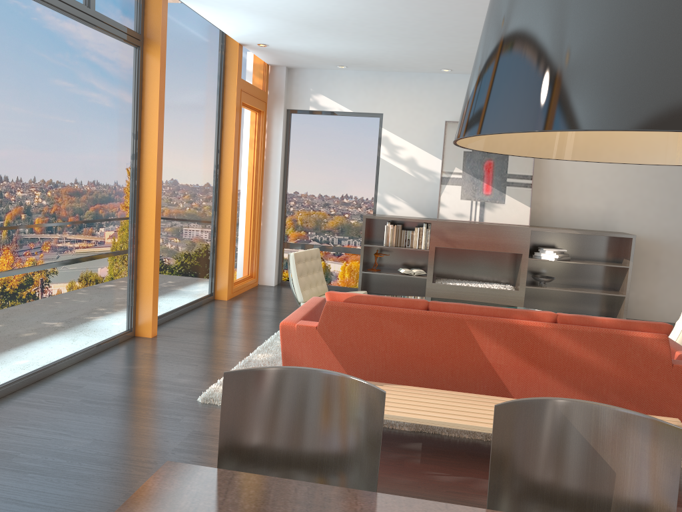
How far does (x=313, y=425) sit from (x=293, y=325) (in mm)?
2003

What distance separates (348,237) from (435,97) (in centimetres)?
232

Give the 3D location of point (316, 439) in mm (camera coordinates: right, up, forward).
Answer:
(-73, -567, 1776)

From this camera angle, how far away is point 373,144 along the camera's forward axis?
844 centimetres

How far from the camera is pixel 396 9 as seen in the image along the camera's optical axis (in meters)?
5.37

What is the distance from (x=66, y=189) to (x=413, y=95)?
16.9 ft

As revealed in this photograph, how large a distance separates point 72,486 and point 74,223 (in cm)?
228

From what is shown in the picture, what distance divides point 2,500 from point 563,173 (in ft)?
23.9

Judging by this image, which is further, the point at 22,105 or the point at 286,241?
the point at 286,241

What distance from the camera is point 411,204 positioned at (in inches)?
329

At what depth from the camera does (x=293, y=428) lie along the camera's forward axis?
179 cm

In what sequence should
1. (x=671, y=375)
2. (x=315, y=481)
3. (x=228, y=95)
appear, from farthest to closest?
1. (x=228, y=95)
2. (x=671, y=375)
3. (x=315, y=481)

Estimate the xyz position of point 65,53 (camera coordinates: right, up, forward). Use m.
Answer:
(-1.99, 1.43, 4.27)

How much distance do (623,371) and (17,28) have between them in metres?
4.30

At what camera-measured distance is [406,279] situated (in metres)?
8.31

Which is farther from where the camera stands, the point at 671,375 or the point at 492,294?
the point at 492,294

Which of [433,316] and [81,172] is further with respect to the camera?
[81,172]

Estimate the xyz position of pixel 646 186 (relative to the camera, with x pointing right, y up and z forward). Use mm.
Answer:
(4032, 851, 7798)

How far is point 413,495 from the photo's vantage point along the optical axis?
298 centimetres

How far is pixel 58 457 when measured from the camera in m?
3.13

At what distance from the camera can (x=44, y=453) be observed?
124 inches

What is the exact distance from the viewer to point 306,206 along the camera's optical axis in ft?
28.5

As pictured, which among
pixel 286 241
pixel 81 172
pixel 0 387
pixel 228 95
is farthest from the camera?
pixel 286 241
